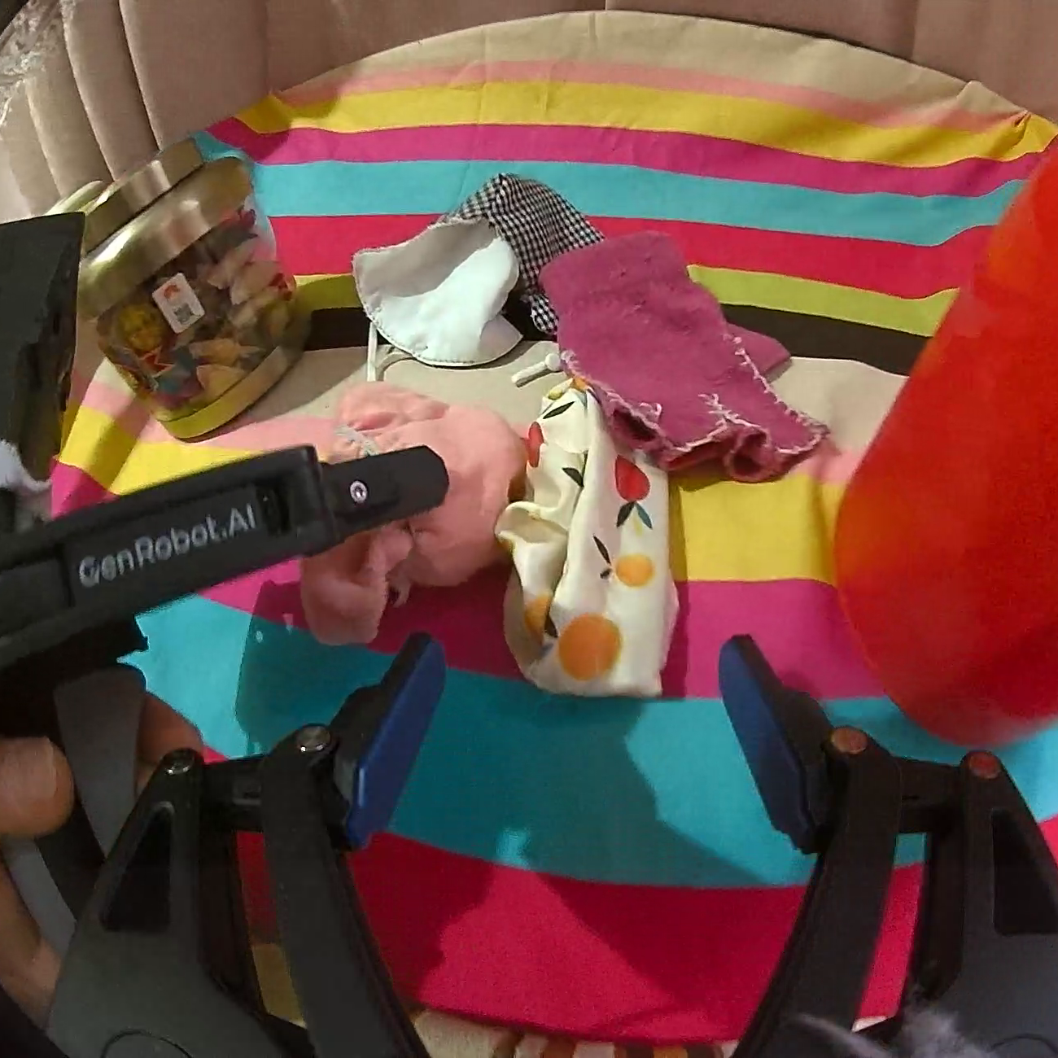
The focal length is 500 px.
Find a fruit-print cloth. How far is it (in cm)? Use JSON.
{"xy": [592, 569], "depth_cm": 15.1}
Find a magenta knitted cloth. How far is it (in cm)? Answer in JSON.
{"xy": [657, 349], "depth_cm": 22.3}
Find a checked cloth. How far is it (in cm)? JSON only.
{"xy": [527, 211], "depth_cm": 22.7}
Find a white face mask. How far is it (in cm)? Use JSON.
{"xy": [446, 300], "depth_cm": 24.4}
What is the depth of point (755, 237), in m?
0.306
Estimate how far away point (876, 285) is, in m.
0.270
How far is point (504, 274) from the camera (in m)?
0.228
